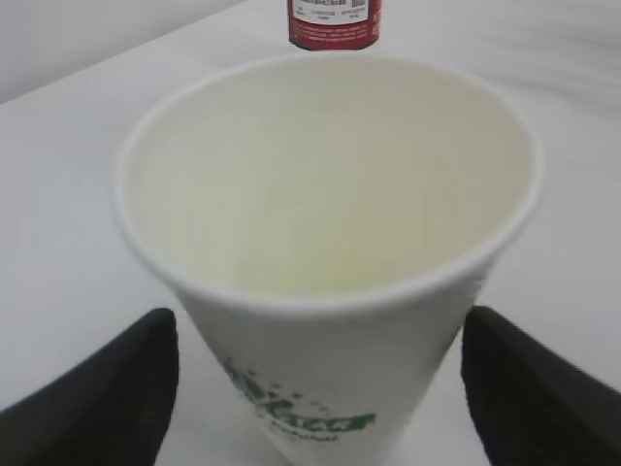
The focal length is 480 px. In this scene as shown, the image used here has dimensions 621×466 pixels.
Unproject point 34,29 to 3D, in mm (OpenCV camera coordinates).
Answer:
(-213, -145, 372)

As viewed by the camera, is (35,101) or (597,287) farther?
(35,101)

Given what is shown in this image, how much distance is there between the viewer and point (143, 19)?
43.7cm

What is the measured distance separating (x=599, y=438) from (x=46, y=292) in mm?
225

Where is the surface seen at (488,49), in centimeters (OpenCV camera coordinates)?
(14.2, -13.4, 38.5)

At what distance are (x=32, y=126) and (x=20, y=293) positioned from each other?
0.508ft

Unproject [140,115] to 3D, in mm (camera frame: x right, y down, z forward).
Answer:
(-119, -71, 334)

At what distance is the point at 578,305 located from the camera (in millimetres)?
204

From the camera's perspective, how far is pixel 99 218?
0.258 metres

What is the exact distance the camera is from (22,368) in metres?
0.194

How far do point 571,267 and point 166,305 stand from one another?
18.4cm

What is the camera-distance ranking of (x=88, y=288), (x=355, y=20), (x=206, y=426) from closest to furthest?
(x=206, y=426), (x=88, y=288), (x=355, y=20)

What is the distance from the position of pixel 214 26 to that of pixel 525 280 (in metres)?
0.359

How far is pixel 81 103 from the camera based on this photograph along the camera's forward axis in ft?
1.149

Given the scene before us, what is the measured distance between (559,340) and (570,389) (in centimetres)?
13.1

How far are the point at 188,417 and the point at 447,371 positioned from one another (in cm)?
9.9

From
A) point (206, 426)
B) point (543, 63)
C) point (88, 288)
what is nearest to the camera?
point (206, 426)

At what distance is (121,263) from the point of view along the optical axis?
9.20 inches

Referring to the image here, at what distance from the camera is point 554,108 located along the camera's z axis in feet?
1.043

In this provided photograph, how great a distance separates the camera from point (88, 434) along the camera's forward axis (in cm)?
7.4

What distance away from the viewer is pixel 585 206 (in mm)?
248

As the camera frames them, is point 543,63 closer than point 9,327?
No

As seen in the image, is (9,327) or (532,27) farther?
(532,27)
